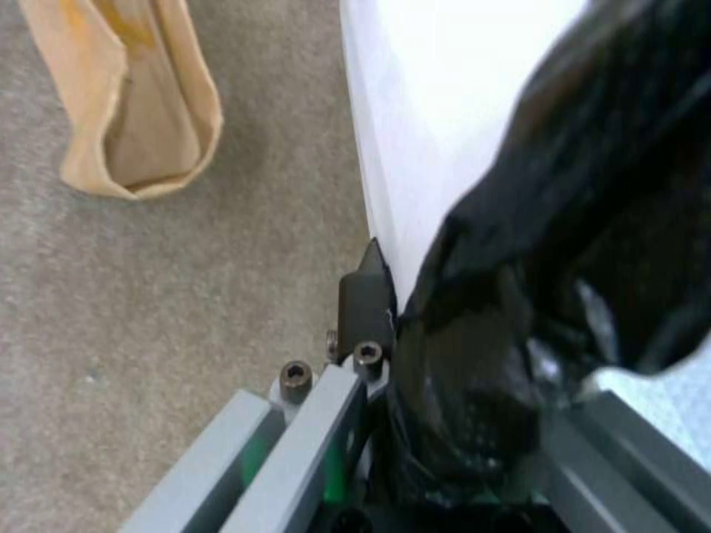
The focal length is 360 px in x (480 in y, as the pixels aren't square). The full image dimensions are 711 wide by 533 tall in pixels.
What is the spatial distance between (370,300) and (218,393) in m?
0.205

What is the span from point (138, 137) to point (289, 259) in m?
0.129

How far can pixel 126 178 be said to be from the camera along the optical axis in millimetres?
249

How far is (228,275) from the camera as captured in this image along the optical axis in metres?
0.287

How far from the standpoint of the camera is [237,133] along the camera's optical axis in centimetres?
29.3

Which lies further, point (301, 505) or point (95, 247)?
point (95, 247)

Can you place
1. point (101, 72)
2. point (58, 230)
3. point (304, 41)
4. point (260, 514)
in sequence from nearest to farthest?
point (260, 514), point (101, 72), point (58, 230), point (304, 41)

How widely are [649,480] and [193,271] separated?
0.278 m

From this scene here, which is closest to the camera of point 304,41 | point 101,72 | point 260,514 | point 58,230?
point 260,514

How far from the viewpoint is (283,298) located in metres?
0.302

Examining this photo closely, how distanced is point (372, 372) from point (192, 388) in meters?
0.220

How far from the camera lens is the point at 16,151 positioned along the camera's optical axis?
0.240 meters

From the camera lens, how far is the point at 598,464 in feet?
0.219

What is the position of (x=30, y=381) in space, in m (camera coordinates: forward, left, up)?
(0.238, 0.216, -0.058)

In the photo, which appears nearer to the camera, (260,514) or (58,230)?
(260,514)

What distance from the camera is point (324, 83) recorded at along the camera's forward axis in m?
0.322

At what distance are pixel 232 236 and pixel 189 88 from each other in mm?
87

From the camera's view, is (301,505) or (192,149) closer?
(301,505)

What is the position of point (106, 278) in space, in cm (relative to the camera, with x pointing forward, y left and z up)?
(25.6, 17.8, -0.7)

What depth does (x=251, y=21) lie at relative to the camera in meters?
0.299

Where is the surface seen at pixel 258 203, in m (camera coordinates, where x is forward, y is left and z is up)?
(0.297, 0.079, 0.038)

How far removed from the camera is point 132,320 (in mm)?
261

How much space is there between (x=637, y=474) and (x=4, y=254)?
333 millimetres
